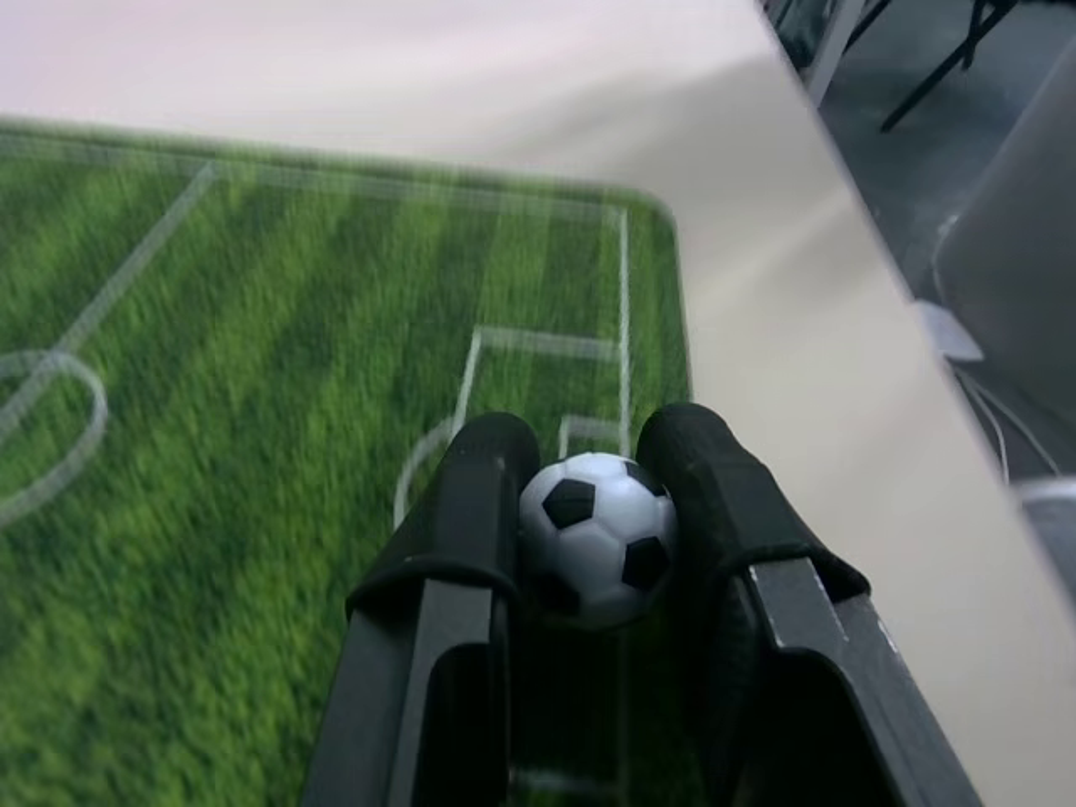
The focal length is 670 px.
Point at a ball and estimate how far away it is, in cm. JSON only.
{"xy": [596, 513], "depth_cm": 7.9}
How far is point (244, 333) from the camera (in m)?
0.131
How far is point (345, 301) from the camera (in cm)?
13.9
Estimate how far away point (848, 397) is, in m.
0.129
